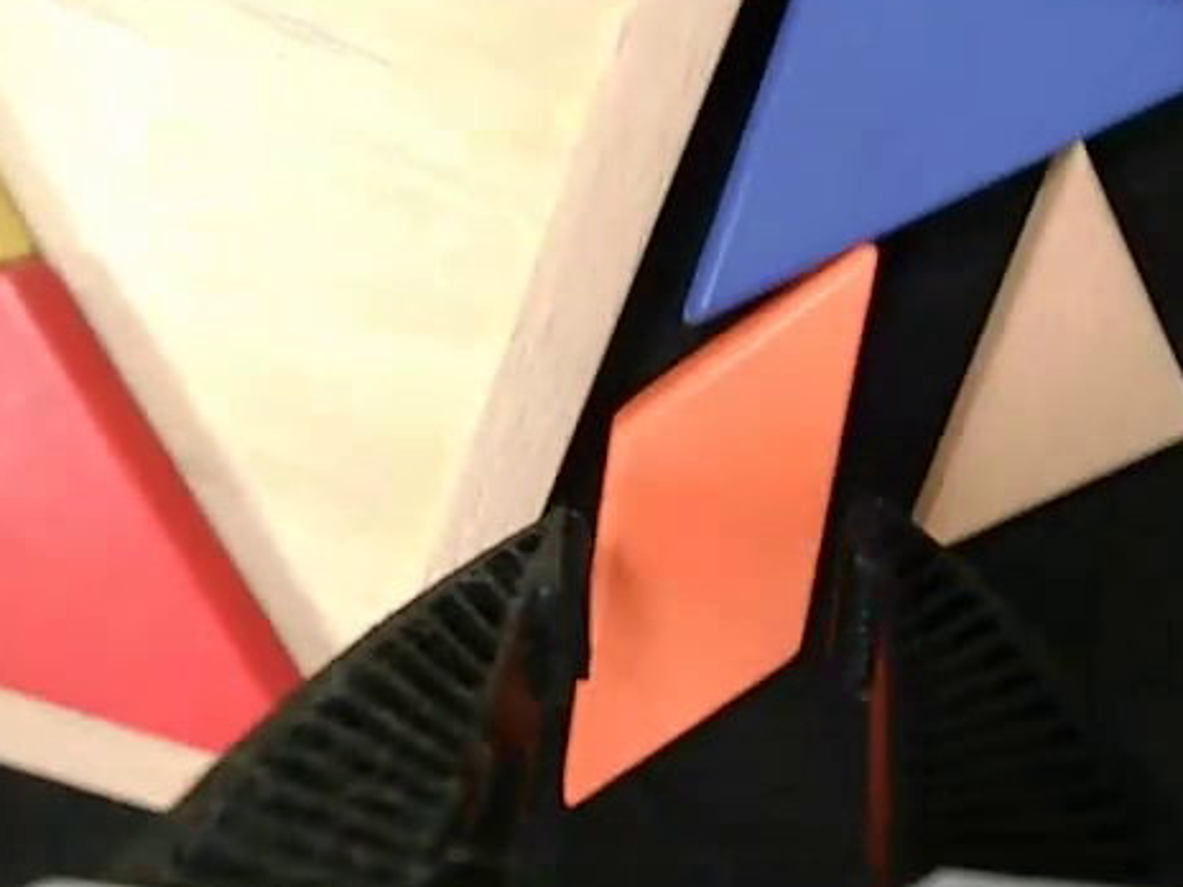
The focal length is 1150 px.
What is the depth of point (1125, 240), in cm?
13.3
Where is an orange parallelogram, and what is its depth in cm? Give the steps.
Location: (717, 442)
Edges: (599, 503), (819, 545)
Size in the image = √((819 − 599)² + (545 − 503)²) = 224 px
True size ≈ 2.6 cm
Depth = focal length × true size / size in the image = 1150 × 2.6 / 224 = 13.3 cm
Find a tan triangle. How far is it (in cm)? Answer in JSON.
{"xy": [1061, 353], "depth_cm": 12.9}
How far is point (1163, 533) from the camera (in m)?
0.143
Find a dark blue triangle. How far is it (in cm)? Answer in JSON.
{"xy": [934, 59], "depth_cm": 12.0}
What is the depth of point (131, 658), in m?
0.134
